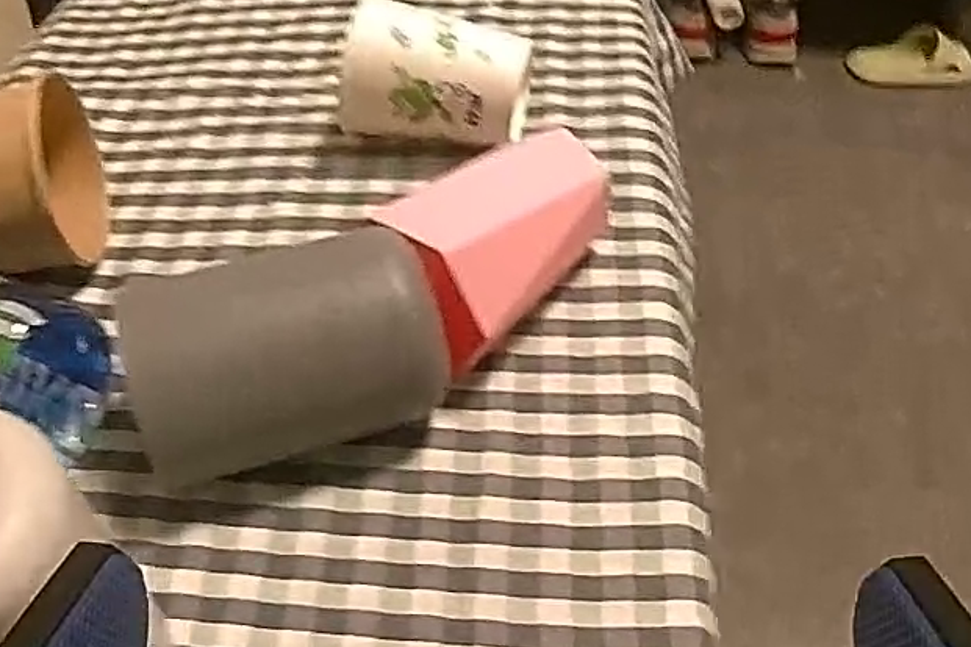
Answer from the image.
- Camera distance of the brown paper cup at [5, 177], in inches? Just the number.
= 13.8
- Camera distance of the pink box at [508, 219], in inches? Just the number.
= 13.4
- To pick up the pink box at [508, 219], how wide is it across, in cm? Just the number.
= 5.8
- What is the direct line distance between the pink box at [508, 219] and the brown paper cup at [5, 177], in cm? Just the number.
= 20.4
